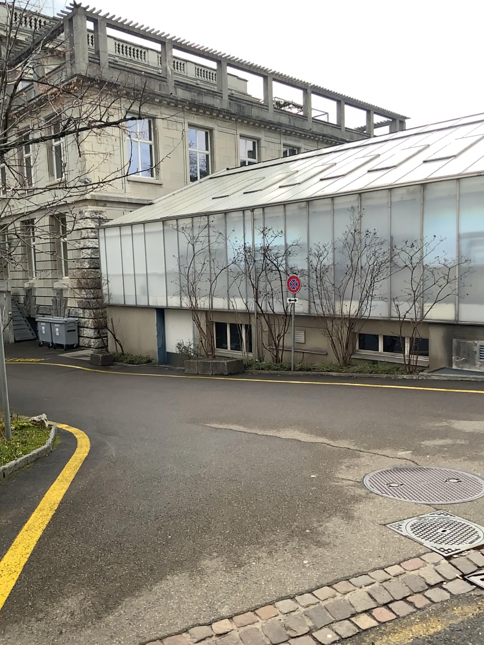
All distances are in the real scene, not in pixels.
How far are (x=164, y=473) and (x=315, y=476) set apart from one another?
51.7 inches

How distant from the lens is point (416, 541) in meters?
3.19

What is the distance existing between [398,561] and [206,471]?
2.11 m

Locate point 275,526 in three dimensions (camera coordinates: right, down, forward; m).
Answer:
(0.22, 1.38, 3.50)

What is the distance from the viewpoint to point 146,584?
2.81 metres

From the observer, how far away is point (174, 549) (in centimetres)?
320

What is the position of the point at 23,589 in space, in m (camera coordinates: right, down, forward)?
(-1.14, 1.44, 2.81)

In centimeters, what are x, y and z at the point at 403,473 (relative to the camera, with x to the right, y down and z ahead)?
(135, 132, 446)

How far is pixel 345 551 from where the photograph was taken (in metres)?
3.12

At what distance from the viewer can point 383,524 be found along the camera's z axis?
348cm

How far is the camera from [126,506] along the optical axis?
12.9 feet

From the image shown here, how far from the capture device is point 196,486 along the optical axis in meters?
4.35

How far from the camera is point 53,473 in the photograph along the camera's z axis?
15.5 ft

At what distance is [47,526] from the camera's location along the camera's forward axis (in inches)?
142
